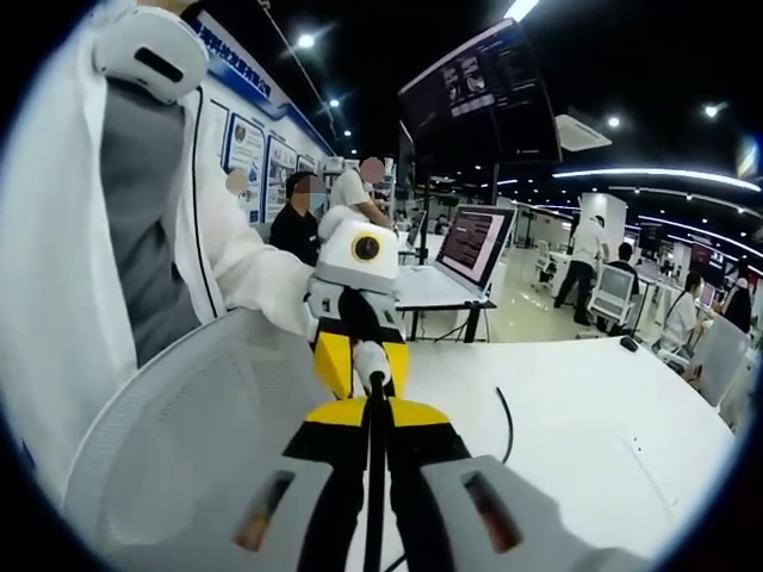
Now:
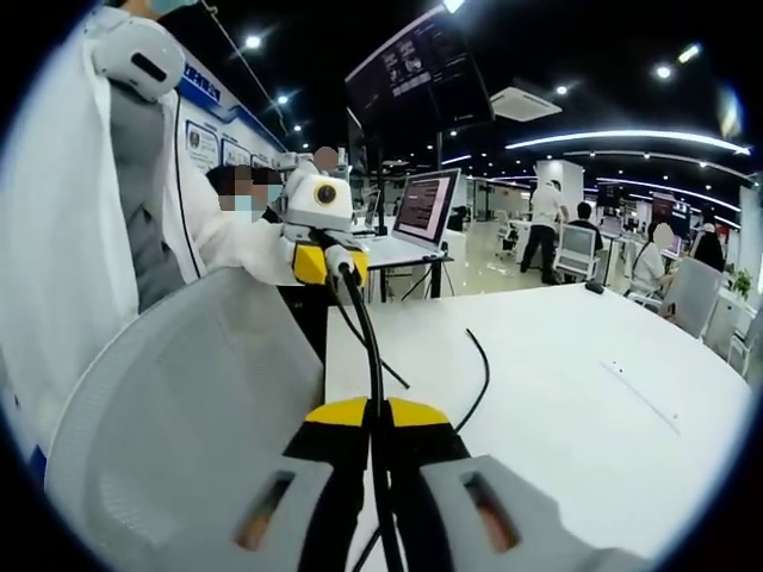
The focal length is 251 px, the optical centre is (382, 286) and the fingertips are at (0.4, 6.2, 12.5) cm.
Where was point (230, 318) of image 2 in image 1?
[247, 358]
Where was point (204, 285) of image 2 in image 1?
[217, 329]
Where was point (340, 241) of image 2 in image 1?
[377, 313]
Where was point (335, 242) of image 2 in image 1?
[370, 316]
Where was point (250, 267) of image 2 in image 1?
[270, 314]
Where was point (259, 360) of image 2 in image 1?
[273, 395]
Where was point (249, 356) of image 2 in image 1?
[264, 393]
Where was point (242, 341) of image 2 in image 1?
[258, 379]
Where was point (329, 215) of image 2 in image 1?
[368, 273]
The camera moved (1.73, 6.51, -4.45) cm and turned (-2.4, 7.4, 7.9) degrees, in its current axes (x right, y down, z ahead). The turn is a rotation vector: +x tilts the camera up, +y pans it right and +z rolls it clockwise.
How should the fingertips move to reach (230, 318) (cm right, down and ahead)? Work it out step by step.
In image 1: (247, 358)
Lens distortion: too large to triangulate
Estimated depth ≈ 27.9 cm
Right of the camera ≈ -19.5 cm
Down from the camera ≈ 4.1 cm
From the fingertips = (right, down, depth) - fingertips = (-19.5, 4.1, 27.9) - (0.4, 6.2, 12.5) = (-19.9, -2.1, 15.4) cm
Between the fingers? no
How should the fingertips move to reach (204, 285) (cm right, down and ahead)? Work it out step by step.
In image 1: (217, 329)
Lens distortion: too large to triangulate
Estimated depth ≈ 25.0 cm
Right of the camera ≈ -21.6 cm
Down from the camera ≈ -0.2 cm
From the fingertips = (right, down, depth) - fingertips = (-21.6, -0.2, 25.0) - (0.4, 6.2, 12.5) = (-22.0, -6.4, 12.5) cm
Between the fingers? no
